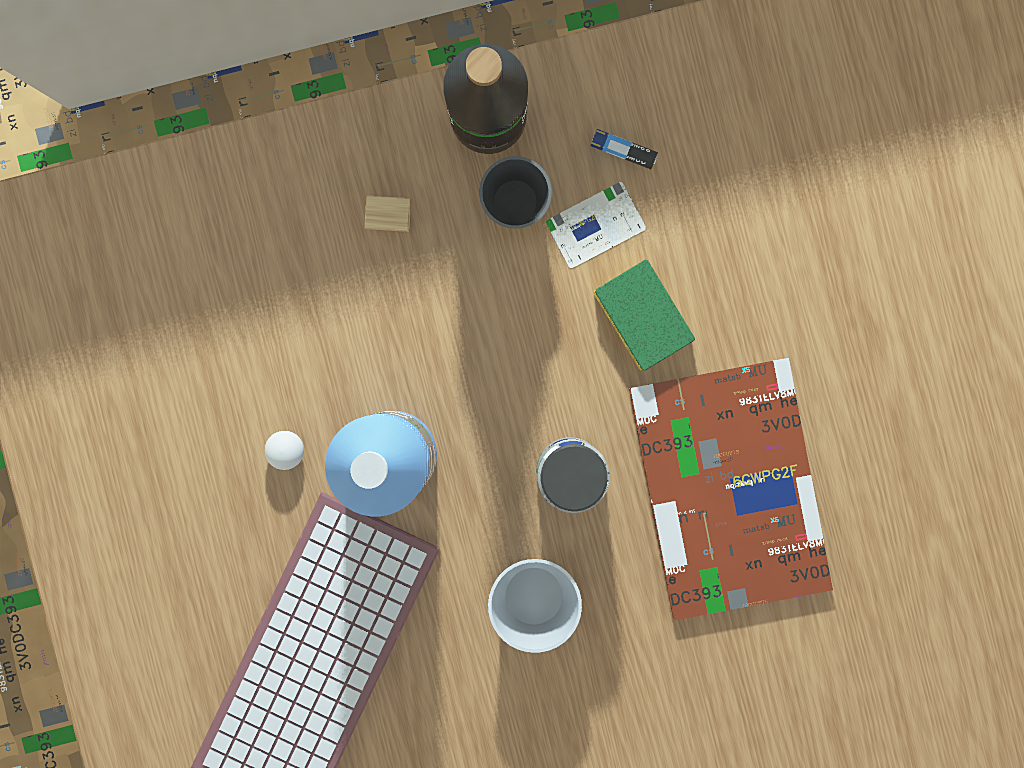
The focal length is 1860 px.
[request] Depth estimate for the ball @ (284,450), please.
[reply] 1.81 meters
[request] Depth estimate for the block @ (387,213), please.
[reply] 1.83 meters
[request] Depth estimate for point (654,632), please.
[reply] 1.85 meters
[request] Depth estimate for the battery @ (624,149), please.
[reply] 1.83 meters
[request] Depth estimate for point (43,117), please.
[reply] 2.67 meters
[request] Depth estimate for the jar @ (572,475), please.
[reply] 1.72 meters
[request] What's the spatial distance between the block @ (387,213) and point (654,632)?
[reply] 0.49 meters
